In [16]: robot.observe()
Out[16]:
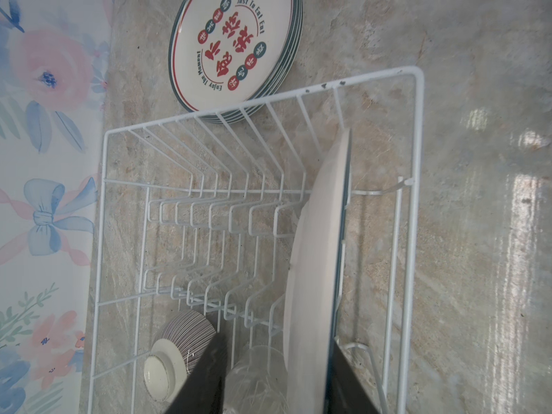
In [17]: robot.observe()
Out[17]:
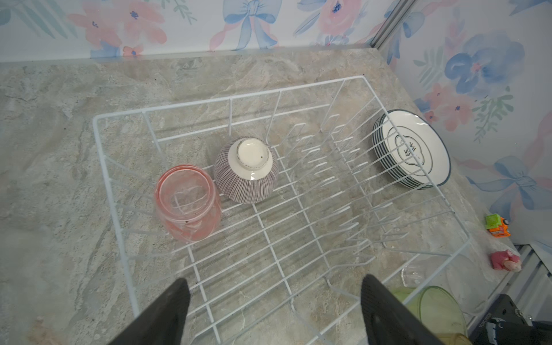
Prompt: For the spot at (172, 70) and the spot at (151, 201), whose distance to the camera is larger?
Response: the spot at (172, 70)

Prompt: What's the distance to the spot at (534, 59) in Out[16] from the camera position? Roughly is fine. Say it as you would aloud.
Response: twenty centimetres

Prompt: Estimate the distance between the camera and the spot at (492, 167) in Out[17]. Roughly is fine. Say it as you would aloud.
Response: fifty-five centimetres

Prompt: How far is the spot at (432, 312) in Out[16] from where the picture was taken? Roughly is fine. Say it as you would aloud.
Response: twenty-two centimetres

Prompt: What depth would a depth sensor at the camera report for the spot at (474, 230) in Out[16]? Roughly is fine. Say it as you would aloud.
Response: twenty-one centimetres

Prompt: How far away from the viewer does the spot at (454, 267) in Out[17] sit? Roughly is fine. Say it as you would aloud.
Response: forty-three centimetres

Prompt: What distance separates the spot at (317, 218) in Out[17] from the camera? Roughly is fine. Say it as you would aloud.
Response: thirty-seven centimetres

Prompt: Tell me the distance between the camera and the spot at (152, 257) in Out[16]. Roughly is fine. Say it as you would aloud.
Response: forty centimetres

